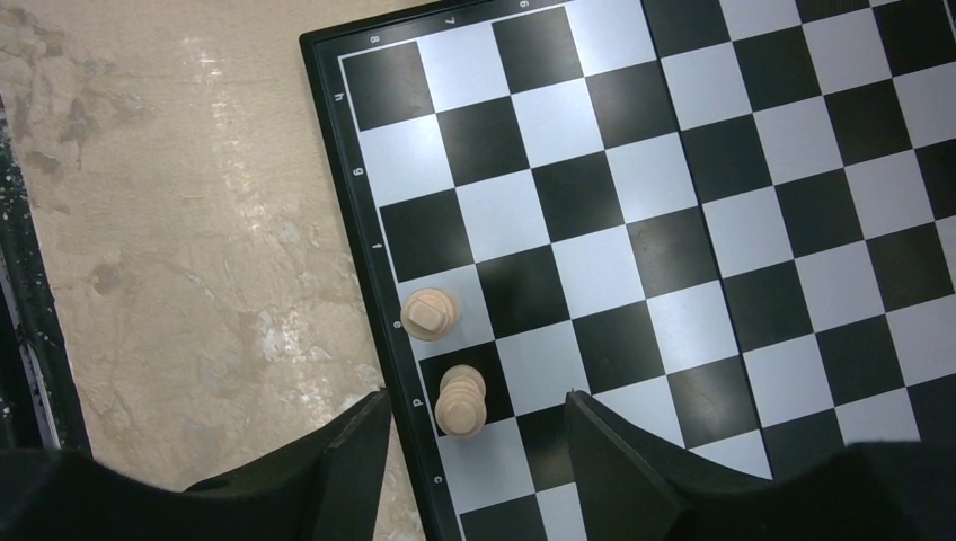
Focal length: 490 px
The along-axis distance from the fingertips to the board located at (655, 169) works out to 94 mm.
